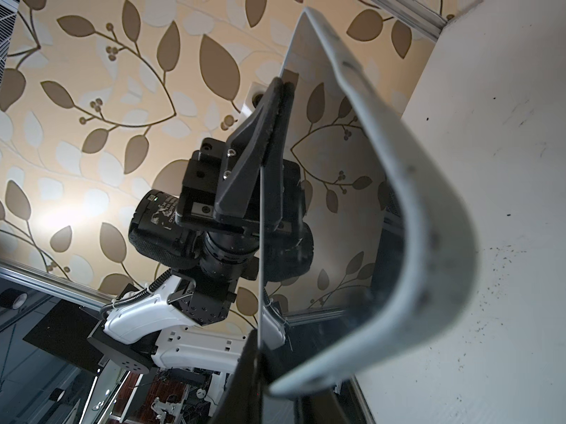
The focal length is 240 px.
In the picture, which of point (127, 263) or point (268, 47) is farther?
point (127, 263)

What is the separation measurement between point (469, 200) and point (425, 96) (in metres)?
0.316

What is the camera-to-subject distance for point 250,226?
170 millimetres

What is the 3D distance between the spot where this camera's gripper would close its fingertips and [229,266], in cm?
14.6

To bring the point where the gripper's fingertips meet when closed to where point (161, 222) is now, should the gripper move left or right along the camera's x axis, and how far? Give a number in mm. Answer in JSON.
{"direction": "left", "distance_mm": 115}

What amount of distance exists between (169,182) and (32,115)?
1.184 feet

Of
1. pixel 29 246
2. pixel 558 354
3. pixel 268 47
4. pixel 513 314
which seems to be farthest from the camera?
pixel 29 246

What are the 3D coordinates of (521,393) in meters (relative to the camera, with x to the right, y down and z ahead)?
(0.211, 0.151, 0.218)

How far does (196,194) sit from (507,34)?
54.3 centimetres

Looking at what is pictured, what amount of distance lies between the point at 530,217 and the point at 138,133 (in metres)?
0.769

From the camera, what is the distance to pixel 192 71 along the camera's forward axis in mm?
603

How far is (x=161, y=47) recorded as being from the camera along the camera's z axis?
584mm

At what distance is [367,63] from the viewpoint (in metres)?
0.643

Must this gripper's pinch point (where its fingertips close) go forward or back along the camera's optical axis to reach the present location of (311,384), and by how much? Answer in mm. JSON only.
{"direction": "back", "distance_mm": 39}

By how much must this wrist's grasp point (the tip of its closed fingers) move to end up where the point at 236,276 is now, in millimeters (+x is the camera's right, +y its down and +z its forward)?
(-46, 15, 156)

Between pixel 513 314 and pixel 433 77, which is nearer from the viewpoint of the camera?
pixel 513 314

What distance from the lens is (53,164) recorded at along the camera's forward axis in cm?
61.4

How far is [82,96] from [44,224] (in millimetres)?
346

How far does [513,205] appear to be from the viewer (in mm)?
281

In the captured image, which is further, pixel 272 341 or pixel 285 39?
pixel 285 39

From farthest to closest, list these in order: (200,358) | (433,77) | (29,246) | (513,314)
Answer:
(29,246) → (433,77) → (200,358) → (513,314)

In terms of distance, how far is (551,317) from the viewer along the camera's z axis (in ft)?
0.714

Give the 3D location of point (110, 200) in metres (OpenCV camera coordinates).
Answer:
(-0.475, -0.030, 0.648)

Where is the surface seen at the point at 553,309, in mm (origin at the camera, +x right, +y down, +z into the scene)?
(242, 82, 219)

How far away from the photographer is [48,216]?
640 mm

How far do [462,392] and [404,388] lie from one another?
0.082 metres

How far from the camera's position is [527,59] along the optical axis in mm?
334
